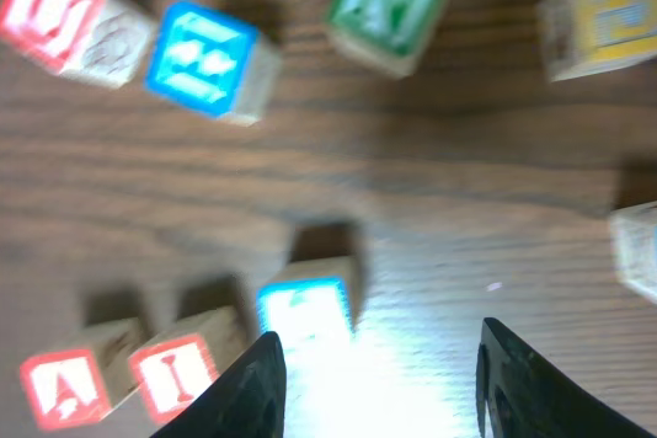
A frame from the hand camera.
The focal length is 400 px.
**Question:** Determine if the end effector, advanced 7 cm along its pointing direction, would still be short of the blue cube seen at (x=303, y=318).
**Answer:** No

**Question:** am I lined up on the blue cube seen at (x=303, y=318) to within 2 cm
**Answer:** No

